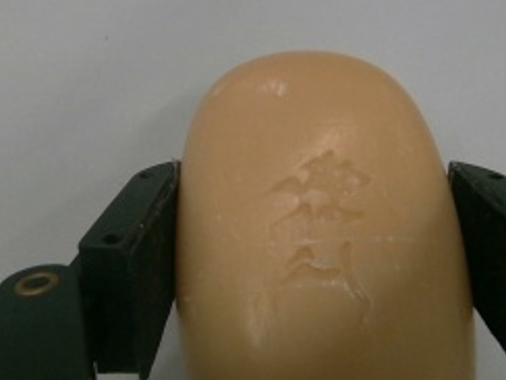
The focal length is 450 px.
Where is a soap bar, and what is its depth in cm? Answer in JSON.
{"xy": [324, 300], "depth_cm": 7.4}
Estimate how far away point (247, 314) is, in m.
0.074
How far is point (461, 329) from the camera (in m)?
0.080
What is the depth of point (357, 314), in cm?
7.3
